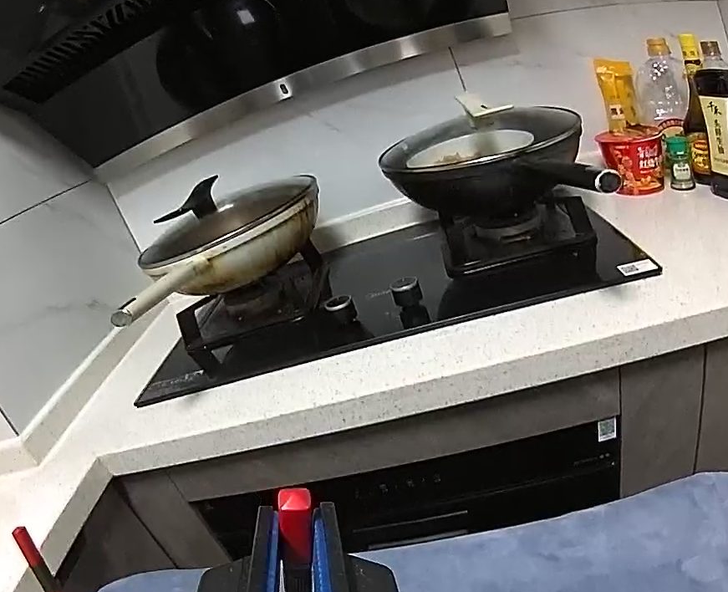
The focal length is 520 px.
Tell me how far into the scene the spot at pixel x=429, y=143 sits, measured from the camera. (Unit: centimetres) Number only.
84.8
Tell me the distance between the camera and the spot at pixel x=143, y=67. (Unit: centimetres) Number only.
82.2
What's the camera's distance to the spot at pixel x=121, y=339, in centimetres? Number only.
95.0
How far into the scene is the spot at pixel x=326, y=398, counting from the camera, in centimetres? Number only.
56.7
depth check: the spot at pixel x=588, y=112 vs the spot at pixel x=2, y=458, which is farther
spot at pixel x=588, y=112
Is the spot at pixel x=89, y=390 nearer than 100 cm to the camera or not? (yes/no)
Yes
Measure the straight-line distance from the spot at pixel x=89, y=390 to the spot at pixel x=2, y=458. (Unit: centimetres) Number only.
20.6
